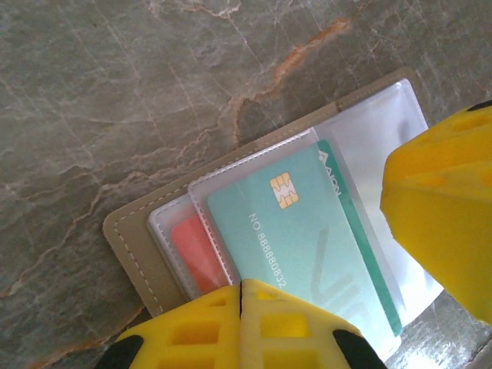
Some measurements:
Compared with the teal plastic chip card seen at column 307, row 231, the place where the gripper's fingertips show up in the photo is lower.
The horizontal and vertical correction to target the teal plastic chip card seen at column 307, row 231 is 0.022m right and 0.010m up.
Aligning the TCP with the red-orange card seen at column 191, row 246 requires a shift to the left.
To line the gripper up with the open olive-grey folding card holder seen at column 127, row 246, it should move 0.035m left and 0.017m up.
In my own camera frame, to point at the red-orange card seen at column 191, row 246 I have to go up.
